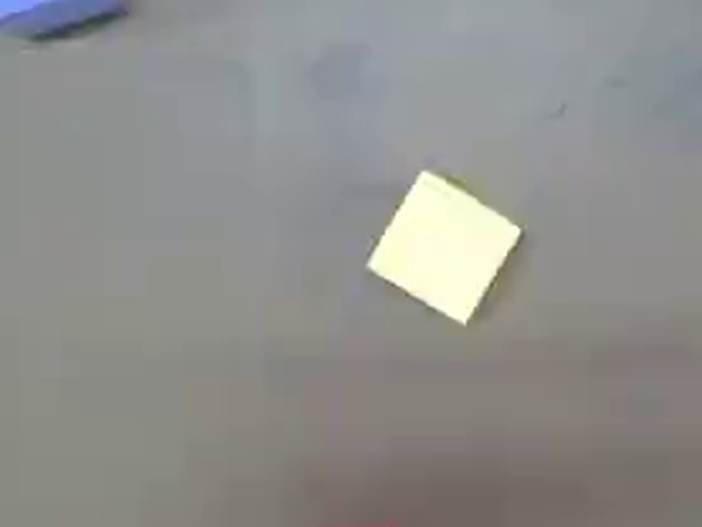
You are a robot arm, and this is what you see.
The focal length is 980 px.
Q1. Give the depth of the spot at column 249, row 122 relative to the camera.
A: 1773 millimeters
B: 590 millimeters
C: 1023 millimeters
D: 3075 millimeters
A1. B

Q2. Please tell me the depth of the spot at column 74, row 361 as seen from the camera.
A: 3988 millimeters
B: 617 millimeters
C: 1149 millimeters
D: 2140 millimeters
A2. B

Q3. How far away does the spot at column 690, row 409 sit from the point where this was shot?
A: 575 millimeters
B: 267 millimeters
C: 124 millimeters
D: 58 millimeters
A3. A

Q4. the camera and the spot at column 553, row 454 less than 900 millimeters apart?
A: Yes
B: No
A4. A

